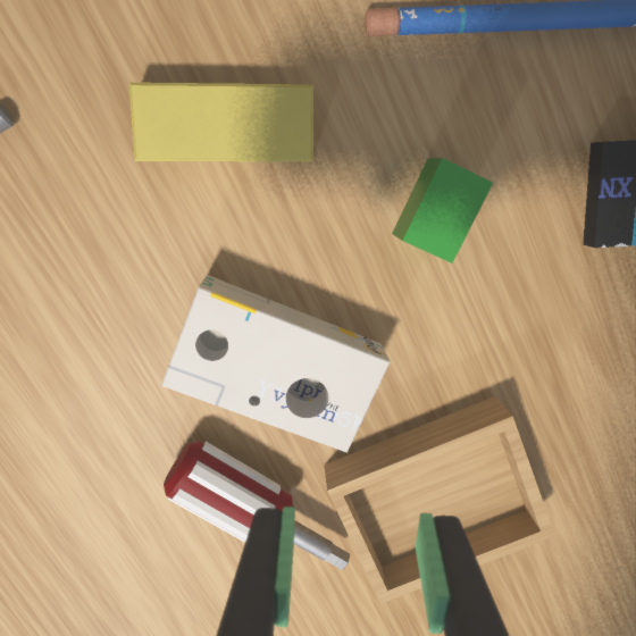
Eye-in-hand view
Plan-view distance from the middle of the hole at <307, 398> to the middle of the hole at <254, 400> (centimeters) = 2
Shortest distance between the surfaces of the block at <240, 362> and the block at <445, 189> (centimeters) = 4
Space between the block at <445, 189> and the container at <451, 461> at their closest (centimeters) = 7
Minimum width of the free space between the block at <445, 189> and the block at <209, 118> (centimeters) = 4
